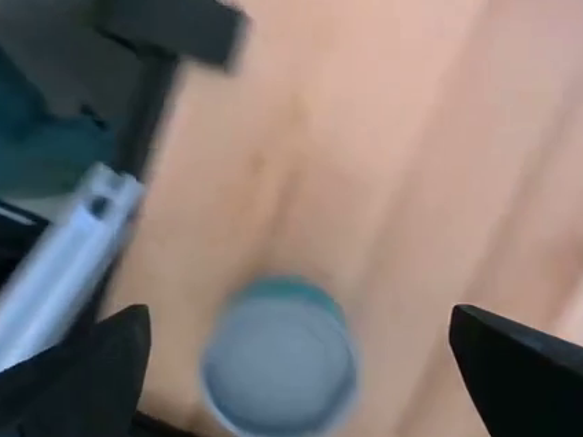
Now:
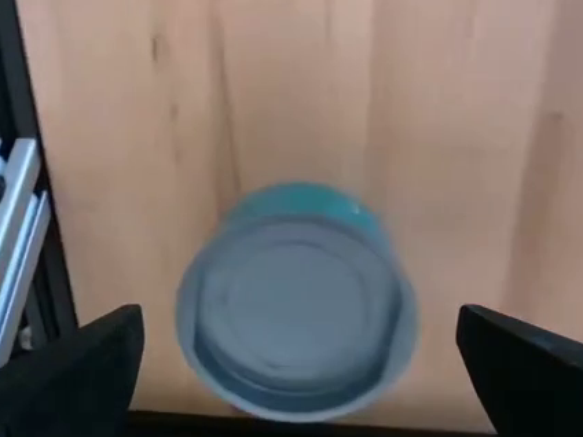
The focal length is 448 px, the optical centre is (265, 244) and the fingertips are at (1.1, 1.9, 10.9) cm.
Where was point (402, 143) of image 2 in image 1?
[384, 276]
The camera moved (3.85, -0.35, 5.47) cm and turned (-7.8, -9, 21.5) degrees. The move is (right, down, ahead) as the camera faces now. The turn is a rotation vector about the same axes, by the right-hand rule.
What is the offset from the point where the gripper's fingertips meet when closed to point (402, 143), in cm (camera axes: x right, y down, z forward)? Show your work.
Match in image 1: (384, 276)
Lens distortion: small
Corrected for the turn = (384, 276) rotated by (7.8, 9, -21.5) degrees = (455, 154)
Disparity in x = 455 - 402 = 53 px
Pixels from centre = 455 - 265 = 190 px
Depth = (focal length * move right - pixels from centre * move ahead) / disparity = (448 * 3.85 - 190 * 5.47) / 53 = (1724.8 - 1039.3) / 53 = 685.5 / 53 = 12.9 cm
Right of the camera = (x - centre x) * depth / focal length = (402 - 265) * 12.9 / 448 = 3.9 cm
Down from the camera = (y - centre y) * depth / focal length = (143 - 244) * 12.9 / 448 = -2.9 cm
Offset = (right, down, depth) - fingertips = (3.9, -2.9, 12.9) - (1.1, 1.9, 10.9) = (2.8, -4.8, 2.0) cm
If I closed now, would that point be between the fingertips? no
